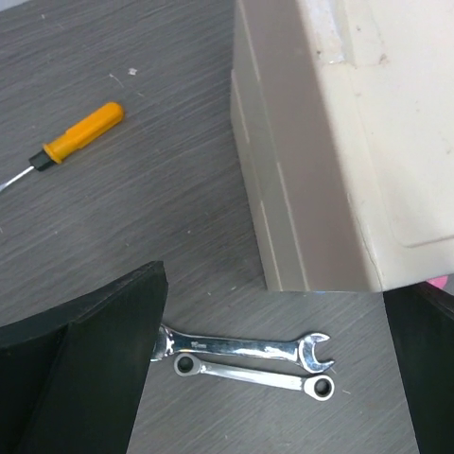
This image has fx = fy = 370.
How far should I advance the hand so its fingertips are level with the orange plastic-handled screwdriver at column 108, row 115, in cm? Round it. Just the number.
20
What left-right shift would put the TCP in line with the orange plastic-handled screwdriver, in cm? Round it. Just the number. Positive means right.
-15
